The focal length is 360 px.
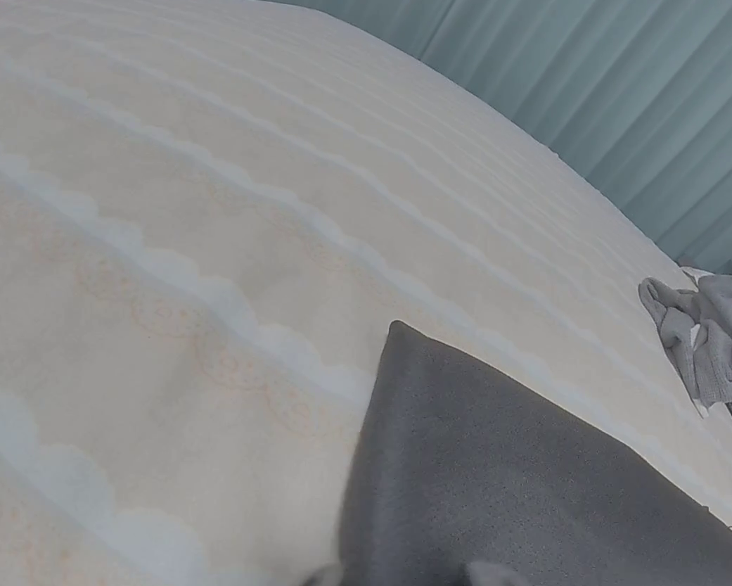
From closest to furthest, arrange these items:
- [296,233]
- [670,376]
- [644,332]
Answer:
[296,233]
[670,376]
[644,332]

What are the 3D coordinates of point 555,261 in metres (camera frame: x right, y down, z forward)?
(0.172, -0.035, 0.315)

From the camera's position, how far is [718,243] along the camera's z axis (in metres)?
1.141

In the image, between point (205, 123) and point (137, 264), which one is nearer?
point (137, 264)

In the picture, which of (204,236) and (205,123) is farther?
(205,123)

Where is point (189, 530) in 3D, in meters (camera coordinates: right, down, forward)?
(-0.046, 0.056, 0.074)

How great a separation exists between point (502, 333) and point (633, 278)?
1.347ft

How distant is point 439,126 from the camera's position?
1.530 ft

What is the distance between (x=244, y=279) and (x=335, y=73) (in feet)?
1.350

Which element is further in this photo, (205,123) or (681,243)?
(681,243)

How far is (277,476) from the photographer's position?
0.093m

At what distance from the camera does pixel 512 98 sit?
1289 millimetres

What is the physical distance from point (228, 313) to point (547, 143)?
59.46 inches

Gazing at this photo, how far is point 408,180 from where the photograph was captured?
28.1 cm

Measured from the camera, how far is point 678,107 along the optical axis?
3.336 feet

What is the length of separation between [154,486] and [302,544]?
1.65 inches

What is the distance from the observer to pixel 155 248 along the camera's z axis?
136 mm

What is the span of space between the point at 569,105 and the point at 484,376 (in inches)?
57.81

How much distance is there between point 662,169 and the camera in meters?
1.144

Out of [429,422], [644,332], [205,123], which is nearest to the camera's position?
[429,422]

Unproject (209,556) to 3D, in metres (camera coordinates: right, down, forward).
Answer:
(-0.041, 0.061, 0.071)

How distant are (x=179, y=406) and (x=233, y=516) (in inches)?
1.39

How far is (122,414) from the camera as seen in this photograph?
0.088 m
